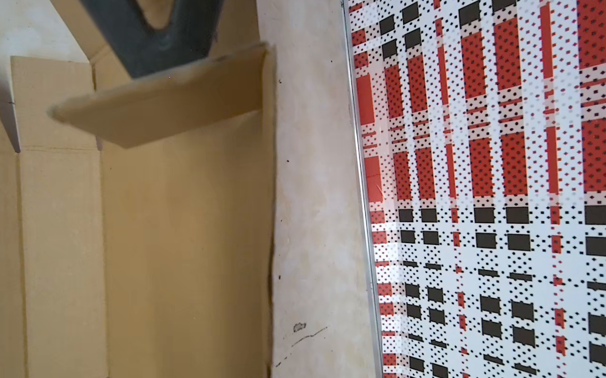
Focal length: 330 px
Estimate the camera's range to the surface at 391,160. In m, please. 0.52 m
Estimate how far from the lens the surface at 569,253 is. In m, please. 0.39 m
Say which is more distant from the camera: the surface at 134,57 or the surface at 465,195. The surface at 465,195
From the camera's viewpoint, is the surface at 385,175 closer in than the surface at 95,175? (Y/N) N
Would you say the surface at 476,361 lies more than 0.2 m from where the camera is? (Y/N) Y
